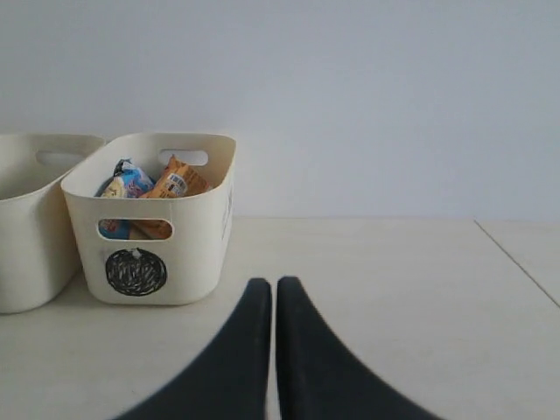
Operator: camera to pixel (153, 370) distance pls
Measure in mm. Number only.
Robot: 416
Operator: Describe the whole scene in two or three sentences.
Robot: Two cream-coloured bins with handle slots stand on a pale, flat surface at the left, one of them cut off by the edge of the photo. The bin that is fully in view has a dark round mark on its front and holds blue and orange-brown packages. Two dark gripper fingers reach in from the bottom, and a plain light wall fills the background.
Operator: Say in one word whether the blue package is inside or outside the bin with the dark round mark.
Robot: Inside
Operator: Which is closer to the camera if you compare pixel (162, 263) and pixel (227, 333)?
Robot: pixel (227, 333)
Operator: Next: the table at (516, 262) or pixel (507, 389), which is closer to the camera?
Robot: pixel (507, 389)
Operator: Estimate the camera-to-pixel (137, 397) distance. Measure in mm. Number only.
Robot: 387
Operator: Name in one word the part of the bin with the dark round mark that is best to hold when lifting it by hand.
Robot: Handles
